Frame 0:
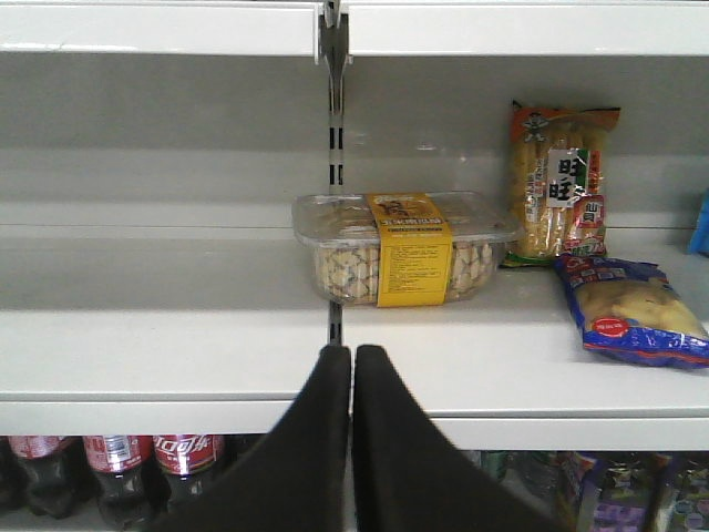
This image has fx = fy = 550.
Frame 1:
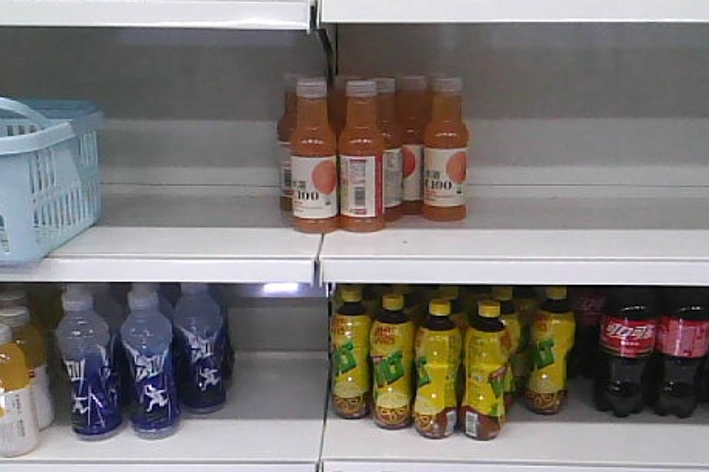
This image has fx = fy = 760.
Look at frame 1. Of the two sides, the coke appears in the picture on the right.
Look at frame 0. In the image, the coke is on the left.
